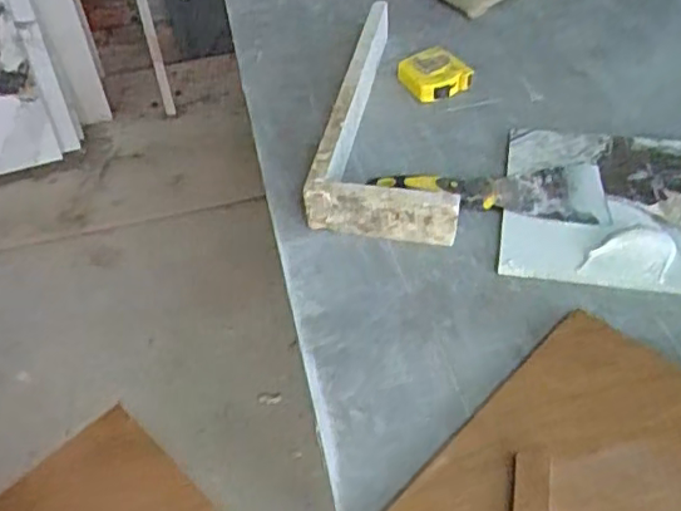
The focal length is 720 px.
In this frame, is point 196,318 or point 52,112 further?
point 52,112

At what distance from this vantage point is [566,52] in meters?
0.72

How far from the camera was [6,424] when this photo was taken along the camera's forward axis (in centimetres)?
148.7

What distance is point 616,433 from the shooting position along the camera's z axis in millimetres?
443

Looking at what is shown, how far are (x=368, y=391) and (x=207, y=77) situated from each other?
162.7 centimetres

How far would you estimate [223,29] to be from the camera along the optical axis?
2.05 m

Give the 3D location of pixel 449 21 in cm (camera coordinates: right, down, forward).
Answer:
(11.8, -25.1, 77.2)

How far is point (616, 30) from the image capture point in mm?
771

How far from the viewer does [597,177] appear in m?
0.59

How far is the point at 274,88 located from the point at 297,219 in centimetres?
21.6

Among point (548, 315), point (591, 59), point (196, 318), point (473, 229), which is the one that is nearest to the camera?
point (548, 315)

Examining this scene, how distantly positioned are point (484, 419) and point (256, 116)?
1.313 feet

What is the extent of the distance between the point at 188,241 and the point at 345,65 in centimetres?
104.0

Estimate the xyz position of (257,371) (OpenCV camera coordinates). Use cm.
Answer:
(-16.6, 23.2, 143.7)

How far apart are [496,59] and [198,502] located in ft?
1.68

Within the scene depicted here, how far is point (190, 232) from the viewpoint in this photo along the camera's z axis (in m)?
1.68

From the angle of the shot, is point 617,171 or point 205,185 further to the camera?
point 205,185

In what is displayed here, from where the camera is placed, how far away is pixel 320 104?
0.71m

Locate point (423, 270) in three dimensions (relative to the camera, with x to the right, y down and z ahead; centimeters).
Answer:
(6.4, 1.2, 55.1)

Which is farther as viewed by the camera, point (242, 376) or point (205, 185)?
point (205, 185)

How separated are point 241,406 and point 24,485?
962 mm

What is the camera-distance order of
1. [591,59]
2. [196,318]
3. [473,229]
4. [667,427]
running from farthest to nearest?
[196,318]
[591,59]
[473,229]
[667,427]

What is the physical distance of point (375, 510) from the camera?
421mm
